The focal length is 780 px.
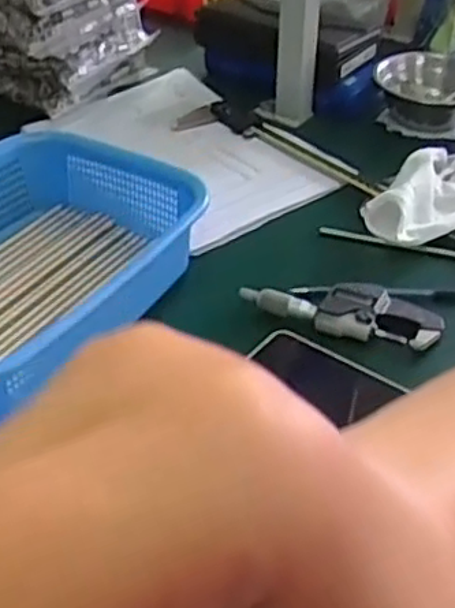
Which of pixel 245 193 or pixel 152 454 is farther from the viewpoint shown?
pixel 245 193

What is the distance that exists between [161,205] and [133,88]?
0.878 feet

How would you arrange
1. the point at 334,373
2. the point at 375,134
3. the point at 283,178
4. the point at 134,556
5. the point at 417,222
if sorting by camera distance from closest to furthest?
1. the point at 134,556
2. the point at 334,373
3. the point at 417,222
4. the point at 283,178
5. the point at 375,134

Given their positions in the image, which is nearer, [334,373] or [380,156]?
[334,373]

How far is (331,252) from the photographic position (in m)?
0.68

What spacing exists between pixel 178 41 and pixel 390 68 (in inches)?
11.52

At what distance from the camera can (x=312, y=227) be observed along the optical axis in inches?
27.51

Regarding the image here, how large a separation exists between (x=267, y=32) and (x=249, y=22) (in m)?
0.03

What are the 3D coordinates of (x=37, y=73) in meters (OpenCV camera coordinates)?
(-0.195, -0.236, 0.842)

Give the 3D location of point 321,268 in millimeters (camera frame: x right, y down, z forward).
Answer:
(80, -30, 668)

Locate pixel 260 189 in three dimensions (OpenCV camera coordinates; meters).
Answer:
(0.031, -0.106, 0.739)

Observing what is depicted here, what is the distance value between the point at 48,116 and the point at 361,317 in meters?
0.43

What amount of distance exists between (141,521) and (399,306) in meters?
0.54

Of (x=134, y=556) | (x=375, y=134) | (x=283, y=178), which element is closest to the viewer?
(x=134, y=556)

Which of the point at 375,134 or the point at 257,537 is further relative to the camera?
the point at 375,134

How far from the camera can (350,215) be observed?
706 millimetres

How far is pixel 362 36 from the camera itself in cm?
82.6

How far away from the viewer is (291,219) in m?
0.71

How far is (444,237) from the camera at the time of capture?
66.9cm

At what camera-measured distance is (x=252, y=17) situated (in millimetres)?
843

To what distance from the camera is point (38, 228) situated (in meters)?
0.70

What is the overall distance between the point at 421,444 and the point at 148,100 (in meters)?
0.75

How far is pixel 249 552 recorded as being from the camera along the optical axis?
8.3cm
